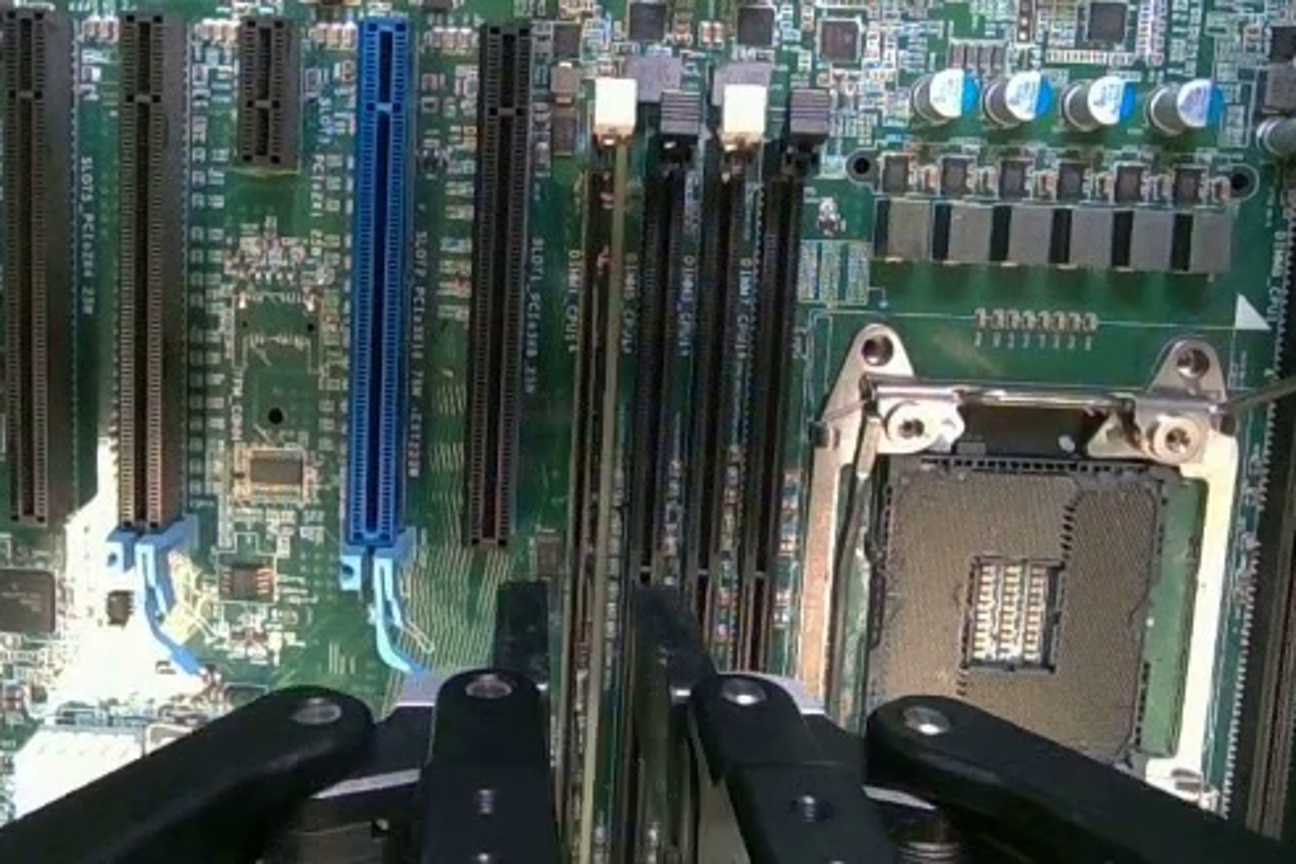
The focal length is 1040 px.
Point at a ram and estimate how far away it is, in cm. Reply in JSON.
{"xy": [596, 478], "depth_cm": 18.4}
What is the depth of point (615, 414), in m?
0.18
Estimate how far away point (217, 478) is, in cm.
18.8
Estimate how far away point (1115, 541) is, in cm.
18.4
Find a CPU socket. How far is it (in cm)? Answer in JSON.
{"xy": [1023, 583], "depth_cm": 18.5}
